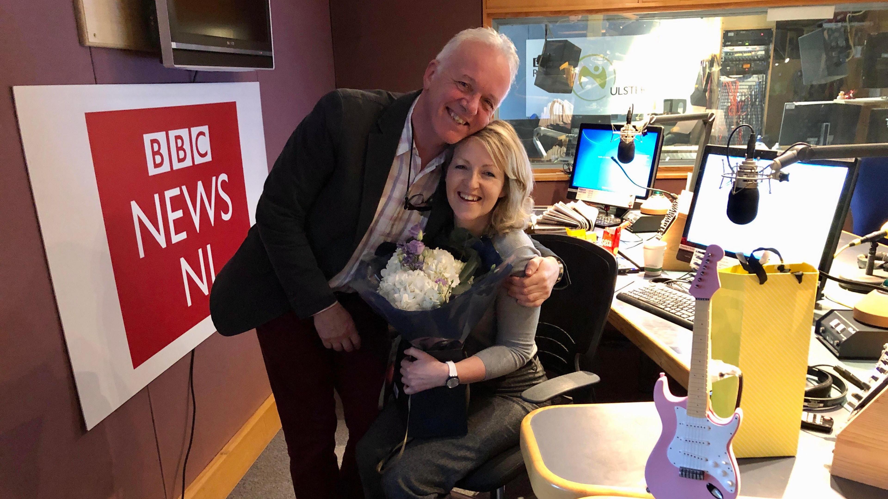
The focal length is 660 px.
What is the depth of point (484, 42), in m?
1.529
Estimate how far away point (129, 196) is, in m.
1.830
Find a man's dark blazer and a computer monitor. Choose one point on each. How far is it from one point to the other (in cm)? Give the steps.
Man's dark blazer: at (316, 209), depth ≈ 163.7 cm
Computer monitor: at (779, 210), depth ≈ 194.7 cm
Offset in the image plane ≈ 131.2 cm
Depth offset = 194.7 - 163.7 = 31.0 cm
Straight-line distance = sqrt(offset in the image plane^2 + depth offset^2) = sqrt(131.2^2 + 31.0^2) = 134.8 cm
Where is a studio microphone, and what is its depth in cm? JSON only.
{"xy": [745, 188], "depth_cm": 145.0}
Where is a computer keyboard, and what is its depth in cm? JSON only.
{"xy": [662, 303], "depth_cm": 196.7}
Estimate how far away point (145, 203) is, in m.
1.891
